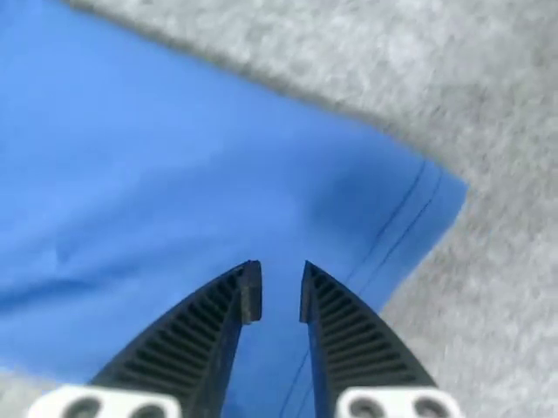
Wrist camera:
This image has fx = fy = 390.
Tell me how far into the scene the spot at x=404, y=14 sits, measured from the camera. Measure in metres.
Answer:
approx. 0.138 m
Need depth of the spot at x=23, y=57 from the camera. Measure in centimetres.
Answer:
approx. 13.6 cm
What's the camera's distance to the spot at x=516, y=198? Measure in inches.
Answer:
approx. 6.4 in
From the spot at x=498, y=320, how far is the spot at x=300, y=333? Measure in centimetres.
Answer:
approx. 9.2 cm
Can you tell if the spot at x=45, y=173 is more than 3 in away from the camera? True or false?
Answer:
true
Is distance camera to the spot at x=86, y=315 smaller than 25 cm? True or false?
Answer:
true
